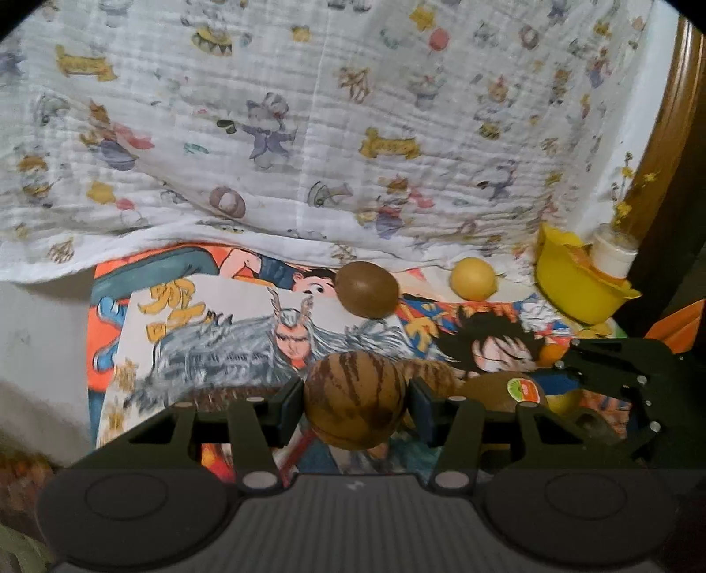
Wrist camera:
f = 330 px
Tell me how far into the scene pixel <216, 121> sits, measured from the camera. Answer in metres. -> About 0.231 metres from the camera.
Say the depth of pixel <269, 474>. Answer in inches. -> Roughly 2.4 inches from the viewpoint.
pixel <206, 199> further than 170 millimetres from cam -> yes
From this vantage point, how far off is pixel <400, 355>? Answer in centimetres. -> Pixel <400, 355> sits about 29.3 centimetres away.
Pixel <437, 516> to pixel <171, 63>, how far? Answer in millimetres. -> About 316 millimetres, straight-line.
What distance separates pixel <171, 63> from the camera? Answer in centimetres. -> Depth: 18.0 centimetres.
